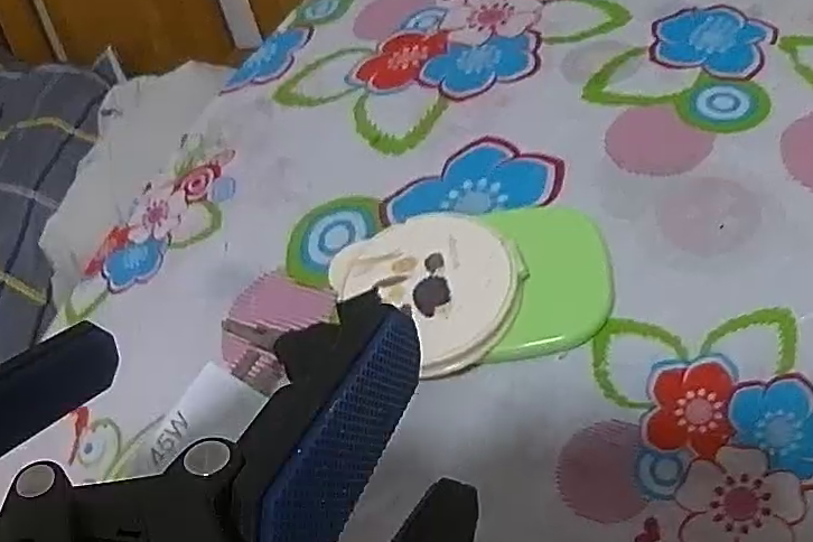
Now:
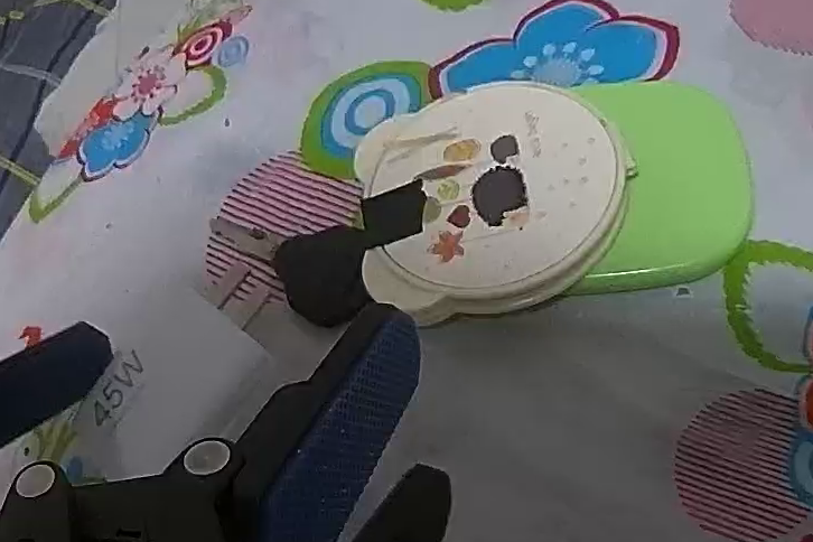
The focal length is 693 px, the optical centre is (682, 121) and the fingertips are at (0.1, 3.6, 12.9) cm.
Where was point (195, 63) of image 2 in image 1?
[193, 198]
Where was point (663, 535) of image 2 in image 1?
[550, 520]
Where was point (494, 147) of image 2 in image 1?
[427, 261]
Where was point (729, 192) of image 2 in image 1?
[593, 285]
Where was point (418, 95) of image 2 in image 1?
[371, 224]
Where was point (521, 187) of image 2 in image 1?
[446, 289]
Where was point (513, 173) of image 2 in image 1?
[440, 279]
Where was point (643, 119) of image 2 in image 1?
[533, 236]
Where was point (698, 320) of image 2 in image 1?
[572, 376]
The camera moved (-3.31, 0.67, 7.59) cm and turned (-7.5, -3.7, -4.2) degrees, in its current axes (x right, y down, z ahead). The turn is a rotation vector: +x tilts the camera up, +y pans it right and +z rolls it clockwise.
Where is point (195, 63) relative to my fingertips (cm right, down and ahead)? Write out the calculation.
In image 1: (193, 198)
Lens distortion: too large to triangulate
Estimated depth ≈ 24.3 cm
Right of the camera ≈ -20.9 cm
Down from the camera ≈ -2.5 cm
From the fingertips = (right, down, depth) - fingertips = (-20.9, -2.5, 24.3) - (0.1, 3.6, 12.9) = (-21.0, -6.1, 11.4) cm
Between the fingers? no
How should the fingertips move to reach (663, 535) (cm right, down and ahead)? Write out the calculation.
In image 1: (550, 520)
Lens distortion: too large to triangulate
Estimated depth ≈ 13.1 cm
Right of the camera ≈ -0.4 cm
Down from the camera ≈ 9.0 cm
From the fingertips = (right, down, depth) - fingertips = (-0.4, 9.0, 13.1) - (0.1, 3.6, 12.9) = (-0.5, 5.4, 0.2) cm
Between the fingers? no
